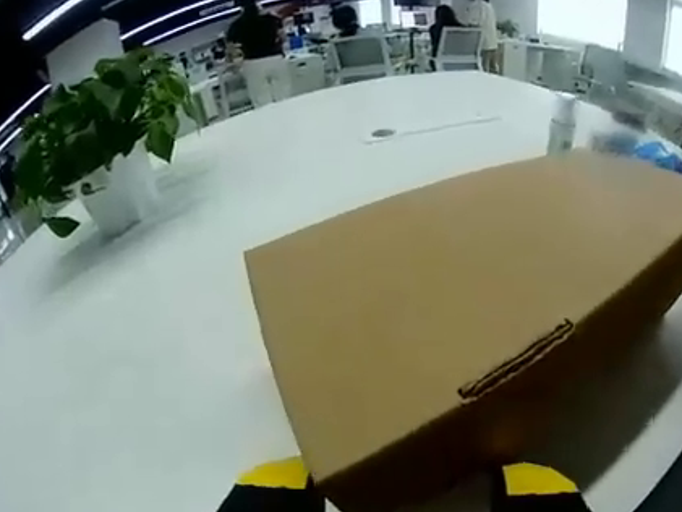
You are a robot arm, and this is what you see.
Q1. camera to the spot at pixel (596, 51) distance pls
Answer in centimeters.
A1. 230.3

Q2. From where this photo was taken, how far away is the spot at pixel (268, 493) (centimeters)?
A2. 7.8

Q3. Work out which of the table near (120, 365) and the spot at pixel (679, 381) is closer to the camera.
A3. spot at pixel (679, 381)

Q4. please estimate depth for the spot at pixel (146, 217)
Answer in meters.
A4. 0.524

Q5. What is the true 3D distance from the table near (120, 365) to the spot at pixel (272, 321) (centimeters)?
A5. 26.2

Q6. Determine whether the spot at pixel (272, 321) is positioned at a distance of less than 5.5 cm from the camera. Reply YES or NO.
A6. NO

